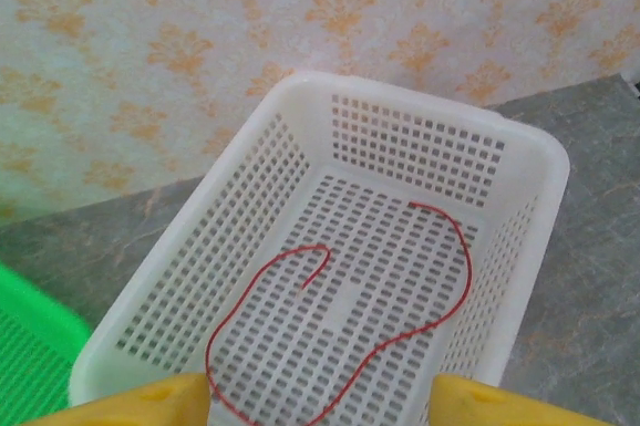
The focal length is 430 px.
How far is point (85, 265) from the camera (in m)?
0.479
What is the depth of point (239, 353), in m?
0.395
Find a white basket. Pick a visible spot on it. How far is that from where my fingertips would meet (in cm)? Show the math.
Where the fingertips would meet: at (321, 394), depth ≈ 9.3 cm
White basket: at (327, 164), depth ≈ 47.4 cm
Ahead = object depth - fingertip depth = 47.4 - 9.3 = 38.1 cm
Right of the fingertips ≈ 0.7 cm
Down from the fingertips ≈ -10.9 cm
Distance = sqrt(ahead^2 + right^2 + down^2) = sqrt(38.1^2 + 0.7^2 + (-10.9)^2) = 39.6 cm
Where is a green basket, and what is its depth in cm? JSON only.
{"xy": [23, 341], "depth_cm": 43.9}
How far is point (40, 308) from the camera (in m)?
0.347
